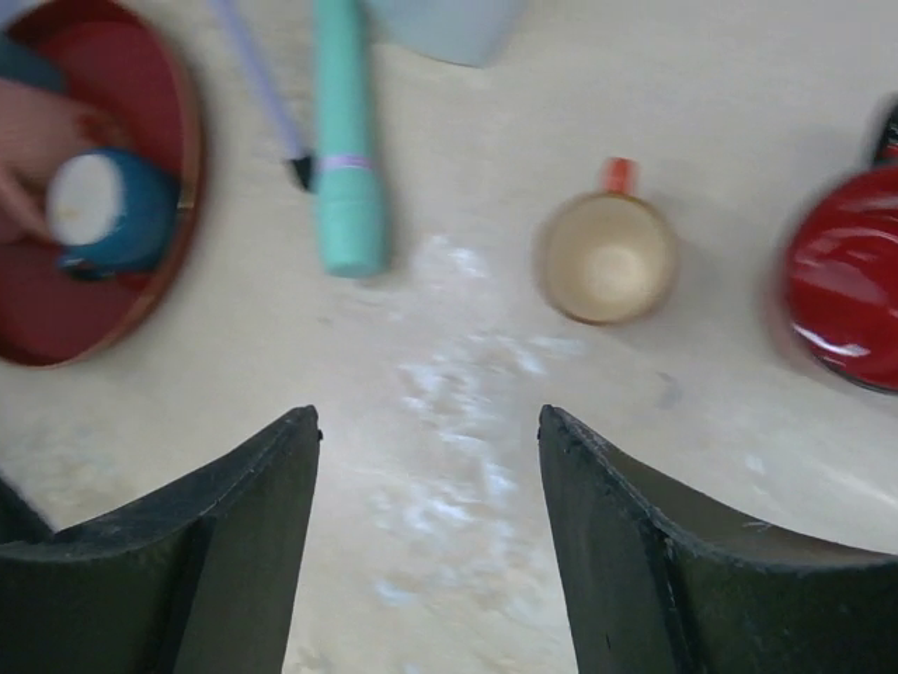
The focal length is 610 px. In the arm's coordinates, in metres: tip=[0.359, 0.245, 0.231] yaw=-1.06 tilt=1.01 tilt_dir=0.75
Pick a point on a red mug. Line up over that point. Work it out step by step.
Red mug: at (897, 287)
Where the gripper would land: (560, 446)
Offset right in the image ≈ 0.165 m
Offset up in the image ≈ 0.075 m
Image right, in the arm's axes = (cos(yaw), sin(yaw)) = (cos(-1.06), sin(-1.06)) = (0.489, -0.872)
Image up, in the arm's axes = (-sin(yaw), cos(yaw)) = (0.872, 0.489)
Move = offset right * image right + offset up * image up = 0.165 * (0.489, -0.872) + 0.075 * (0.872, 0.489) = (0.146, -0.107) m
New position = tip + move = (0.359, 0.245) + (0.146, -0.107) = (0.505, 0.138) m
Length of the move = sqrt(0.146^2 + (-0.107)^2) = 0.181 m
Lined up before moving (within 0.02 m)? 0.181 >= 0.02, so no
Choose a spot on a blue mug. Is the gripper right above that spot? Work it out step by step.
Blue mug: at (111, 195)
Where the gripper would land: (560, 446)
Offset right in the image ≈ -0.274 m
Offset up in the image ≈ 0.162 m
Image right, in the arm's axes = (cos(yaw), sin(yaw)) = (cos(-1.06), sin(-1.06)) = (0.489, -0.872)
Image up, in the arm's axes = (-sin(yaw), cos(yaw)) = (0.872, 0.489)
Move = offset right * image right + offset up * image up = -0.274 * (0.489, -0.872) + 0.162 * (0.872, 0.489) = (0.007, 0.318) m
New position = tip + move = (0.359, 0.245) + (0.007, 0.318) = (0.366, 0.563) m
Length of the move = sqrt(0.007^2 + 0.318^2) = 0.318 m
Lined up (within 0.02 m)? 0.318 >= 0.02, so no
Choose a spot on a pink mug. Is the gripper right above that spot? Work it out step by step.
Pink mug: at (9, 125)
Where the gripper would land: (560, 446)
Offset right in the image ≈ -0.342 m
Offset up in the image ≈ 0.211 m
Image right, in the arm's axes = (cos(yaw), sin(yaw)) = (cos(-1.06), sin(-1.06)) = (0.489, -0.872)
Image up, in the arm's axes = (-sin(yaw), cos(yaw)) = (0.872, 0.489)
Move = offset right * image right + offset up * image up = -0.342 * (0.489, -0.872) + 0.211 * (0.872, 0.489) = (0.017, 0.401) m
New position = tip + move = (0.359, 0.245) + (0.017, 0.401) = (0.376, 0.646) m
Length of the move = sqrt(0.017^2 + 0.401^2) = 0.401 m
Lined up (within 0.02 m)? 0.401 >= 0.02, so no
